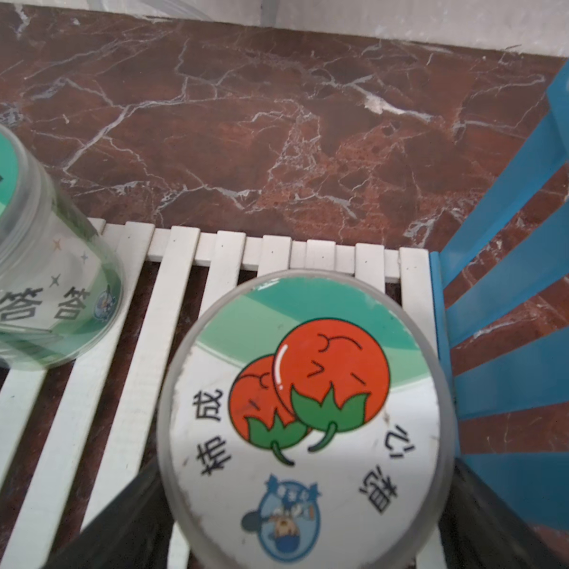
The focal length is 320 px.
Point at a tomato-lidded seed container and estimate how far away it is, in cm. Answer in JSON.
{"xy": [306, 427], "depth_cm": 8.5}
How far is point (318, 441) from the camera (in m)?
0.08
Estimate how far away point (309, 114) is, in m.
0.29
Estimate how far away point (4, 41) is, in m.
0.32
